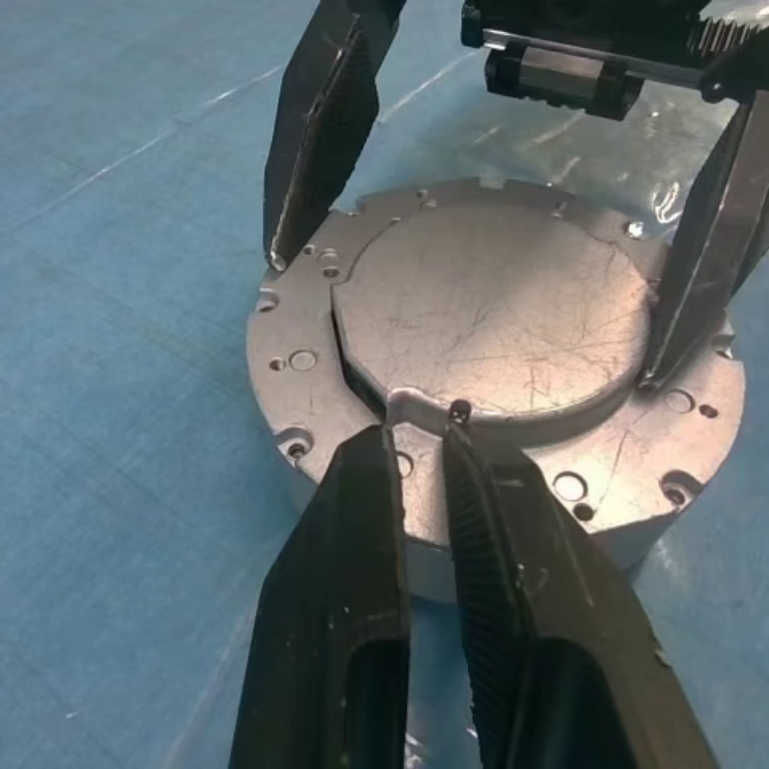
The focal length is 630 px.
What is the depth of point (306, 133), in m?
0.136
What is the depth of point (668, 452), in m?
0.101
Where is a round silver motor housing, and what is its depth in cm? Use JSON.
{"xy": [497, 297], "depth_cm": 11.7}
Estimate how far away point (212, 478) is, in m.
0.152
